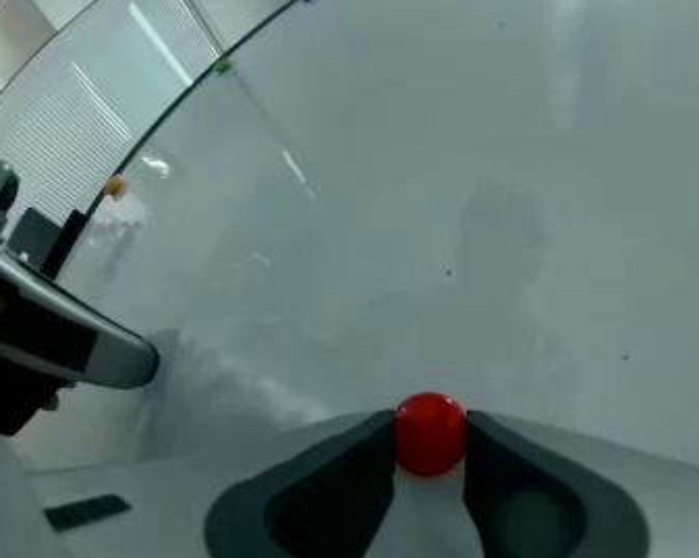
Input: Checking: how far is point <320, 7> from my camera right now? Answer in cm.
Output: 38.7 cm
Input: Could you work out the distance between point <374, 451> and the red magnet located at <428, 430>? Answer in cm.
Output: 2.0 cm
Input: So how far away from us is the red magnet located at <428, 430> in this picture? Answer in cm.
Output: 10.1 cm
